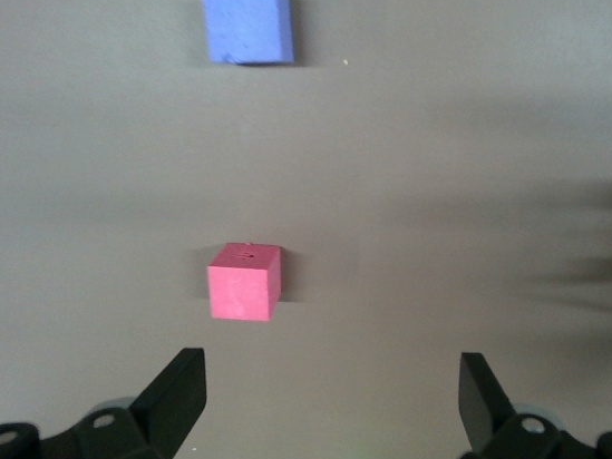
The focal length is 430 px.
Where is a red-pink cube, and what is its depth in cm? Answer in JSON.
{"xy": [243, 272], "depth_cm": 42.4}
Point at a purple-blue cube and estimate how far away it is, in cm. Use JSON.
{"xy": [249, 29], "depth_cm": 35.4}
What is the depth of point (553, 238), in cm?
46.6
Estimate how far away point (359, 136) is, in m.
0.437
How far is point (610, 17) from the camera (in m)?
0.397
